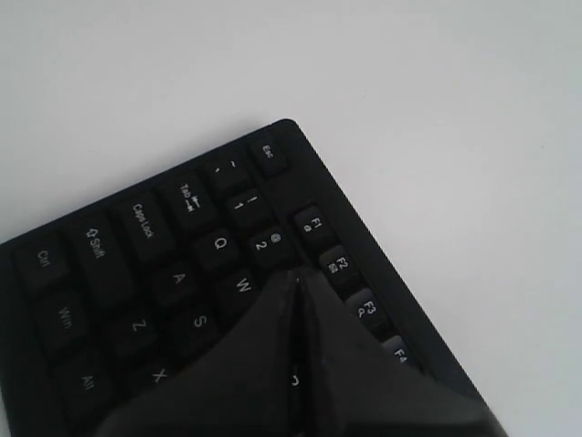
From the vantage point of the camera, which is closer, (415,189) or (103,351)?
(103,351)

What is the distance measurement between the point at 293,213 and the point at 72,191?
0.326 ft

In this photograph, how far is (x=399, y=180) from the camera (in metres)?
0.214

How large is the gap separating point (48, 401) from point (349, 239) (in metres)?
0.117

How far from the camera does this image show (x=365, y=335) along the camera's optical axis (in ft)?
0.273

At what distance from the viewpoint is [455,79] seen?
0.241 m

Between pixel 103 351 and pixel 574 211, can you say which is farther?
pixel 574 211

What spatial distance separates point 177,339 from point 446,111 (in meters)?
0.171

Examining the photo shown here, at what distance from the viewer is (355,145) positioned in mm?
220

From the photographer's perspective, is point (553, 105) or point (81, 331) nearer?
point (81, 331)

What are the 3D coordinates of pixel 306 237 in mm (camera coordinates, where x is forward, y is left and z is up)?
(174, -6, -7)

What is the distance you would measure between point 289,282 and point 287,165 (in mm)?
90

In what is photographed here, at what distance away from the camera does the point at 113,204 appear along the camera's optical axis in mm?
179

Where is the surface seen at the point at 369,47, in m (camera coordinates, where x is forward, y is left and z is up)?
(0.245, -0.043, 0.094)

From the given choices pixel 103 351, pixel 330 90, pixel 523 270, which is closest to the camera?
pixel 103 351

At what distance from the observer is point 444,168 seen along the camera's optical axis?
0.718ft

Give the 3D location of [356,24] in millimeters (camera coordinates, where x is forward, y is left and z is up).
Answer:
(252, -37, 110)

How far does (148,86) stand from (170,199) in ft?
0.256

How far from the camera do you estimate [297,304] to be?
100 millimetres

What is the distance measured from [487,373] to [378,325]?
5.6 centimetres

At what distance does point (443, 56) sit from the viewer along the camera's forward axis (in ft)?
0.811

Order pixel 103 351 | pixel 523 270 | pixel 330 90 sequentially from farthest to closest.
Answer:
1. pixel 330 90
2. pixel 523 270
3. pixel 103 351

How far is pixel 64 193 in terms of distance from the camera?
198 millimetres
